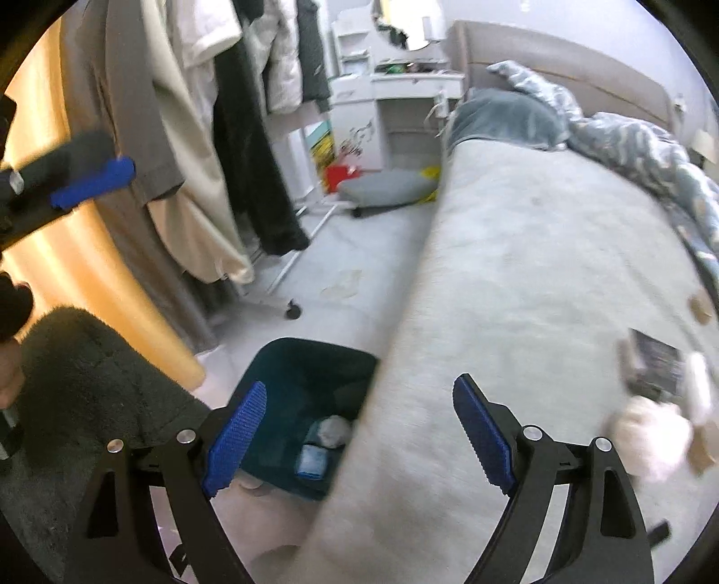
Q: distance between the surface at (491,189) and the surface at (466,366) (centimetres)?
Around 35.0 cm.
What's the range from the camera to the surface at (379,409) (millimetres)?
Around 196 mm.
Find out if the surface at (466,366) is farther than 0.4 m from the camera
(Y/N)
N.
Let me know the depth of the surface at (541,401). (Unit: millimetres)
Around 150 mm.
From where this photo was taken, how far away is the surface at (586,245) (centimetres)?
Around 26.1 cm.
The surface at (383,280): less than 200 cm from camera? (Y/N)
Y.
